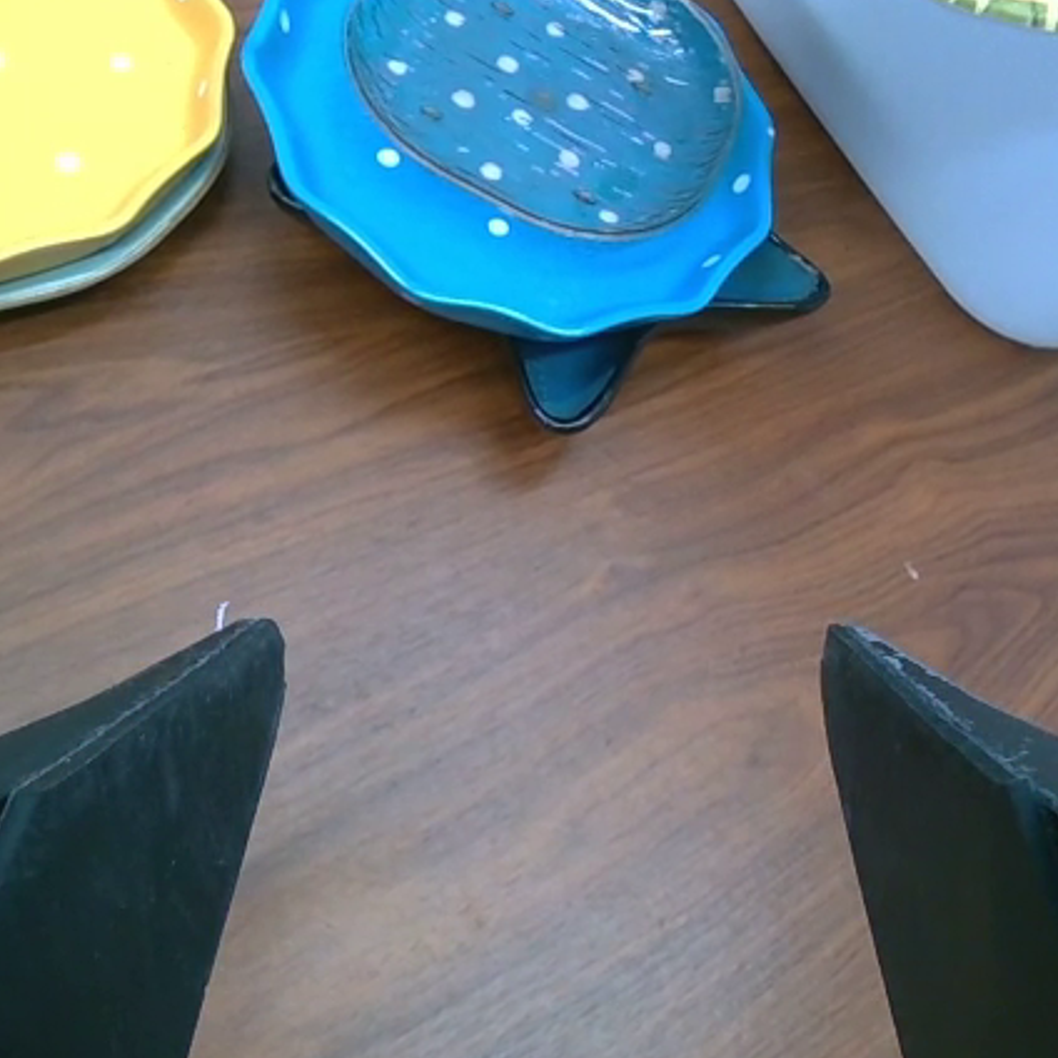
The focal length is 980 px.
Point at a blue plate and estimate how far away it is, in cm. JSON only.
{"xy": [520, 126], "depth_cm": 36.3}
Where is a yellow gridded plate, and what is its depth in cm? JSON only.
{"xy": [8, 46], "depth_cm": 33.6}
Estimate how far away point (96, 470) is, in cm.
31.7
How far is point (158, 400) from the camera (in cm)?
33.3
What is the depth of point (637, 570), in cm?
36.6
